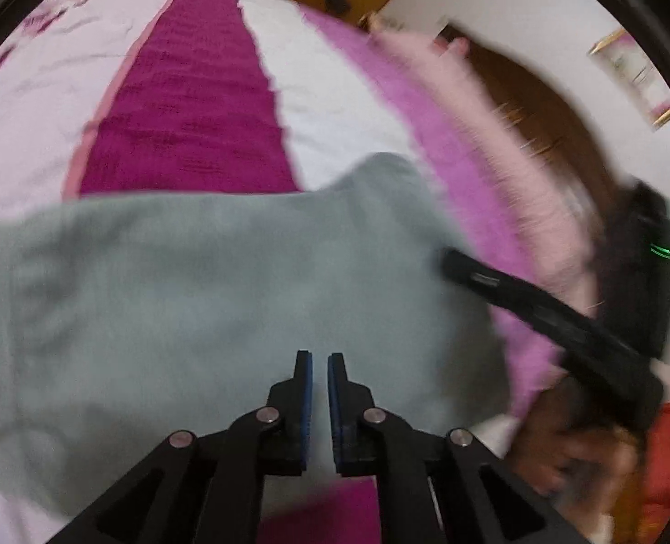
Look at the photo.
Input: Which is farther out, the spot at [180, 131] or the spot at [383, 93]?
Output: the spot at [383, 93]
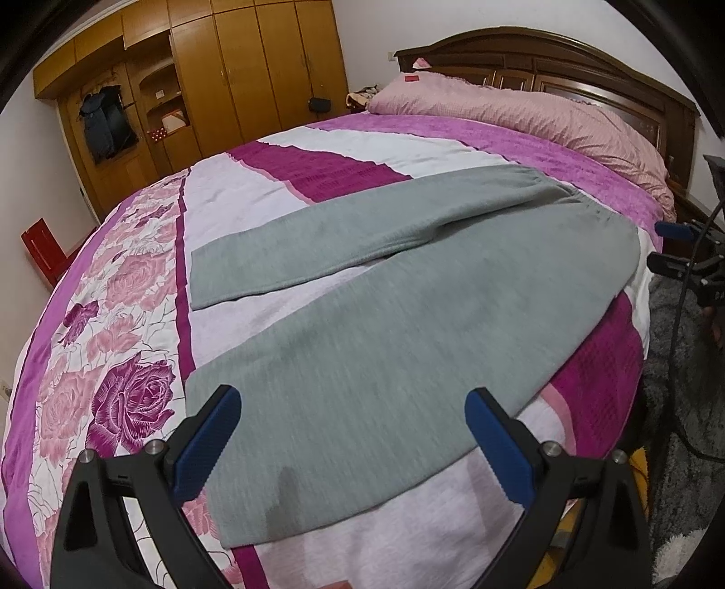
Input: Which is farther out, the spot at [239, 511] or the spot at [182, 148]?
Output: the spot at [182, 148]
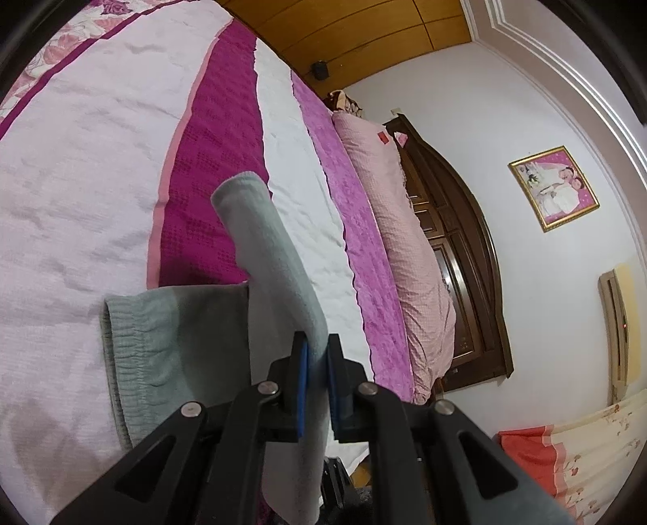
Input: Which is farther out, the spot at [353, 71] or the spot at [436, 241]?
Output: the spot at [353, 71]
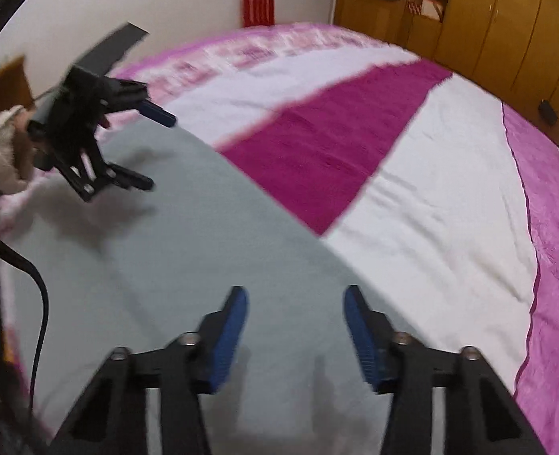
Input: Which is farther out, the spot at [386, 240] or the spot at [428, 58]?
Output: the spot at [428, 58]
